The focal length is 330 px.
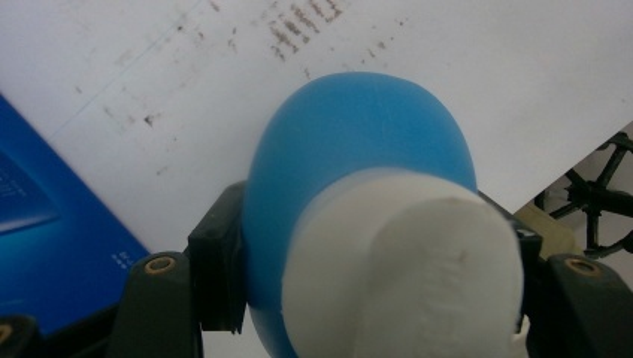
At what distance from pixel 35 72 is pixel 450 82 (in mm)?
329

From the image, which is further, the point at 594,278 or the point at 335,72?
the point at 335,72

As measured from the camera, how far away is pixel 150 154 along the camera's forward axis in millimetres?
263

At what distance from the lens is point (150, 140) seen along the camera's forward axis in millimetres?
261

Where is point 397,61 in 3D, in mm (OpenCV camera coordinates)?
(65, -95, 260)

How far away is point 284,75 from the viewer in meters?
0.258

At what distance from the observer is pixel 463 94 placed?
266mm

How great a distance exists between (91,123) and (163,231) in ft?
0.342

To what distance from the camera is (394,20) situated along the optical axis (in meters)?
0.256

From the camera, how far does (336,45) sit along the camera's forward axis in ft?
0.842

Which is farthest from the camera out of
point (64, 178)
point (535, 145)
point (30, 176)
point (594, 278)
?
point (535, 145)

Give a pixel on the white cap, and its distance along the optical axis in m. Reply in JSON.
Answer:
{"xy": [417, 261], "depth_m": 0.054}

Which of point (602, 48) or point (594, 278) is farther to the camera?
point (602, 48)

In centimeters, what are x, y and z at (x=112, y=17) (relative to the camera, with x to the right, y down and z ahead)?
(-15.7, -12.5, 24.8)

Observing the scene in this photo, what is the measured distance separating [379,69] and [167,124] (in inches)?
6.94

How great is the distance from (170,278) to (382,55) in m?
0.242

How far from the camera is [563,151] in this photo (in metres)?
0.276

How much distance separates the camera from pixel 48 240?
199mm
